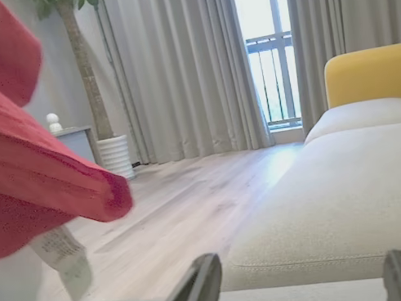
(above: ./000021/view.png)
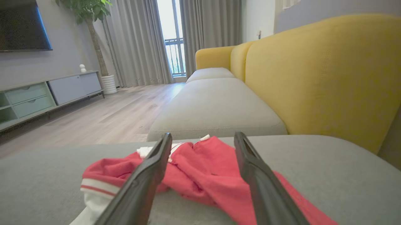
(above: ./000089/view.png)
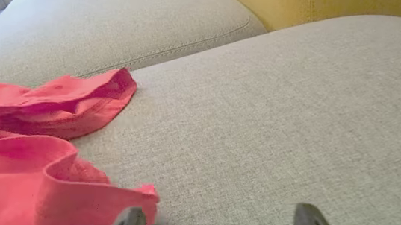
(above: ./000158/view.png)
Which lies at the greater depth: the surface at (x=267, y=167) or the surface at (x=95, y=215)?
surface at (x=267, y=167)
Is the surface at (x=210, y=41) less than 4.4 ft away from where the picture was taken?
yes
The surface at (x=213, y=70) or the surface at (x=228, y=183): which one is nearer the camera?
surface at (x=228, y=183)
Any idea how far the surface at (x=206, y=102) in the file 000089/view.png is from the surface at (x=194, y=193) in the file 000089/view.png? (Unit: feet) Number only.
2.0
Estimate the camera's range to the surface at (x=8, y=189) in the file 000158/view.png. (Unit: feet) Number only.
0.6
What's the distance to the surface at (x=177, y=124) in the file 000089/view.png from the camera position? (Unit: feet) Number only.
2.0
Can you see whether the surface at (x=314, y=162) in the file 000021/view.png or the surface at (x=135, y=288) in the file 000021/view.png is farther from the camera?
surface at (x=135, y=288) in the file 000021/view.png
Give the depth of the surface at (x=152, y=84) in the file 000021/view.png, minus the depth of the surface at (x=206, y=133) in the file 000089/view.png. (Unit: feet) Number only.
11.5
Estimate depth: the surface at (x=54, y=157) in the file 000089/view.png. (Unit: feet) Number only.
1.3
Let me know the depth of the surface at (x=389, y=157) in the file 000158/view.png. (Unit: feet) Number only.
0.6
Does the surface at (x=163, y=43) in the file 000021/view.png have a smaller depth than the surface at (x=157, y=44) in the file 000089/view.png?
no
